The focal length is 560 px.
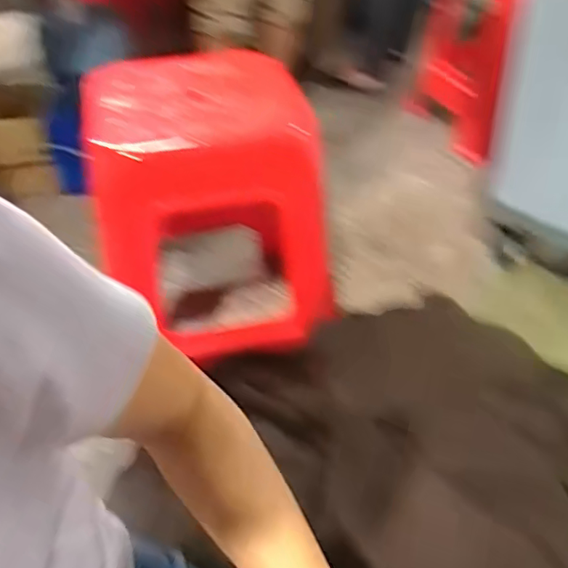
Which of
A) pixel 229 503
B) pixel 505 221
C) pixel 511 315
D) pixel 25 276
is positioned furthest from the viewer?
pixel 511 315

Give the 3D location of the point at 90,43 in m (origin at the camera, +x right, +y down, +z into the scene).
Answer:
(-0.530, -0.659, 1.530)

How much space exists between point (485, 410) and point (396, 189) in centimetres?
100.1

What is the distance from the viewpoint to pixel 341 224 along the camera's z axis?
143.4cm

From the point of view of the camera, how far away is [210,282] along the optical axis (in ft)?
4.14

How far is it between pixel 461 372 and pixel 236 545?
53.9 cm

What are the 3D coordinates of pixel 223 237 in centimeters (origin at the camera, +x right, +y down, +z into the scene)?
(-14.4, -11.1, 132.4)

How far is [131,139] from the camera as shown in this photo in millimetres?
747

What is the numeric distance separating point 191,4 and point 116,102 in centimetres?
81.3

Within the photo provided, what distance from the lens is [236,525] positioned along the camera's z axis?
1.192ft

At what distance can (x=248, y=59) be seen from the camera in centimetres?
90.4

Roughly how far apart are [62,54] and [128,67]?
0.85m

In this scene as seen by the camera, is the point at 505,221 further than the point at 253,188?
Yes

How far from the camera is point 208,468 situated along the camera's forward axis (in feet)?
1.20

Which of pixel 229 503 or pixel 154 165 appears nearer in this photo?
pixel 229 503

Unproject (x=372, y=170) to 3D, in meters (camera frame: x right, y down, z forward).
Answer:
(0.274, -0.353, 1.736)

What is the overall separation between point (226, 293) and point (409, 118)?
3.579ft

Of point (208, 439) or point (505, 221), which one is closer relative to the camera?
point (208, 439)

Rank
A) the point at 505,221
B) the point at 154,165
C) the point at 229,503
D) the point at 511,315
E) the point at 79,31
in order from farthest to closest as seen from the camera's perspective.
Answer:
1. the point at 79,31
2. the point at 511,315
3. the point at 505,221
4. the point at 154,165
5. the point at 229,503

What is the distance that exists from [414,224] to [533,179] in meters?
0.41

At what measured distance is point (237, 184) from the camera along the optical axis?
757 millimetres

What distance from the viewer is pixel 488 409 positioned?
768 millimetres

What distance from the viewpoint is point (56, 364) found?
0.768 ft
